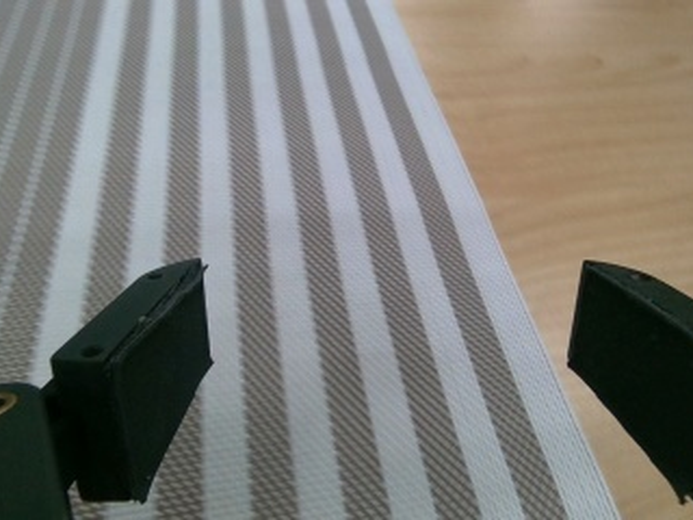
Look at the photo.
Assess if pixel x=423, y=469 is at a larger distance from the camera than pixel x=302, y=40. (Y/N)
N.
Which is the more distant of pixel x=308, y=451 and pixel x=226, y=154?
pixel x=226, y=154
How far would I have to move to get from pixel x=423, y=469 to pixel x=87, y=278 in a straight line? Give it in cm. Leave out the unit.
11.4
Taking depth into account, what's the distance between pixel x=308, y=451 and pixel x=302, y=40? Give it in cm. Leave out the unit.
19.3
Compute the depth of pixel x=87, y=278 in camera coordinates. Give it in cm. Leave out the unit.
14.6
I'd like the distance from the camera to pixel x=665, y=183. Give it in cm. Leave out the unit.
20.0
At what distance from the camera does pixel x=466, y=343 appear? Give it in cm. Leave out the unit.
14.6
Estimate the distance that separates pixel x=665, y=183 and pixel x=226, y=154. Give it in cm. Leave out the unit.
18.5
